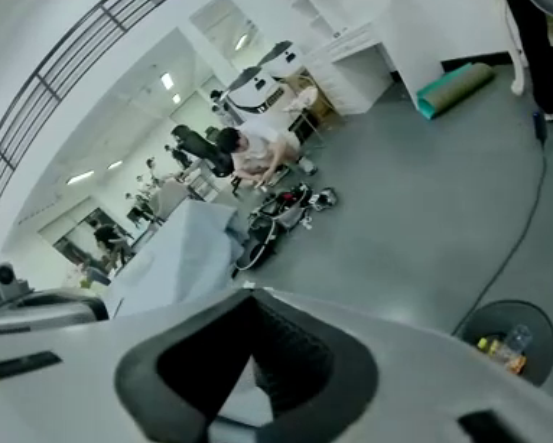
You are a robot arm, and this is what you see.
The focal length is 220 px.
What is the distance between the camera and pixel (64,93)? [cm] 202.8
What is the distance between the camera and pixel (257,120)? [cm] 170.6
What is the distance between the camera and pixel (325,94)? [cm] 205.6
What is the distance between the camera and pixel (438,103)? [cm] 114.2
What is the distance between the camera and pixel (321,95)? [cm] 223.2
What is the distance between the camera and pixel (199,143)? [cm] 219.5
